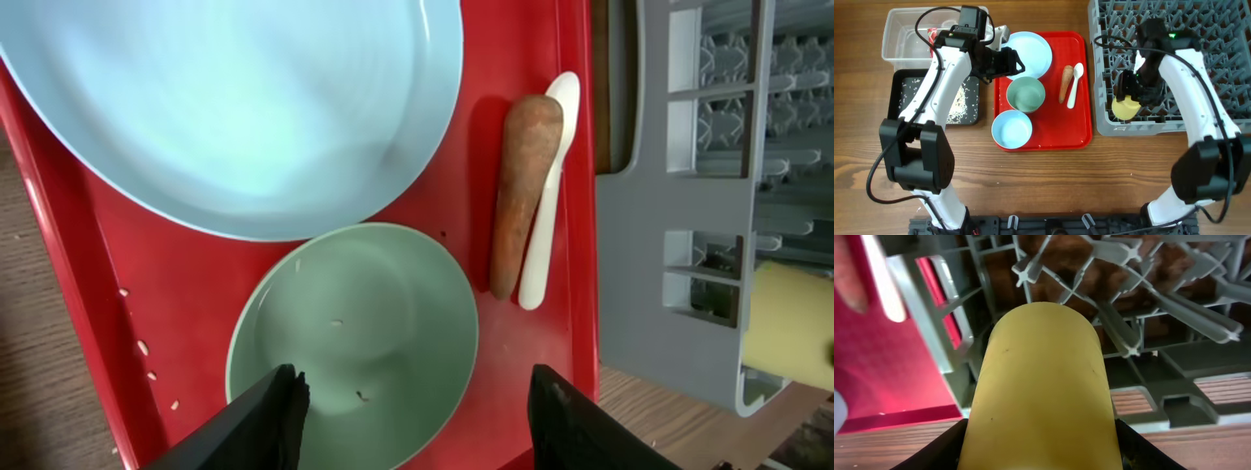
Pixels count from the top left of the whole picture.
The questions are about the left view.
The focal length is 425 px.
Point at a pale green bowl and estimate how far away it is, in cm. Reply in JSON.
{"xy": [352, 342], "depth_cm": 22.8}
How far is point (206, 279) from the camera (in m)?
0.194
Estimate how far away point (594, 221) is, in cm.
30.7
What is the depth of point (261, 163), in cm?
19.5
